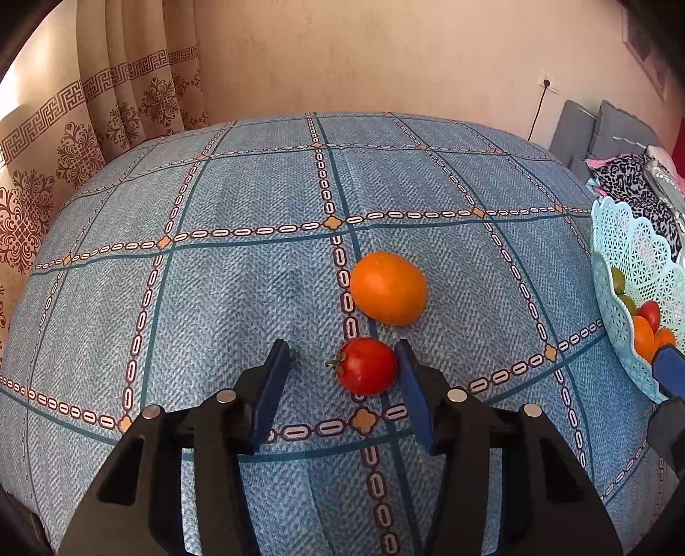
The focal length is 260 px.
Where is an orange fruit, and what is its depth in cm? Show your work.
Position in the image: (388, 288)
Edges: (353, 268), (423, 308)
Span in pixels = sqrt((423 - 353)^2 + (308 - 268)^2) = 81 px
Real span: about 4.0 cm
Distance = focal length * real span / span in pixels = 260 * 4.0 / 81 = 12.8 cm
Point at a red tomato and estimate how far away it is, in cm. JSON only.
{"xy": [364, 363], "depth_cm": 10.6}
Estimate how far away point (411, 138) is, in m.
0.296
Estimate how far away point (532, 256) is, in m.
0.176
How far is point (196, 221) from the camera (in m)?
0.175
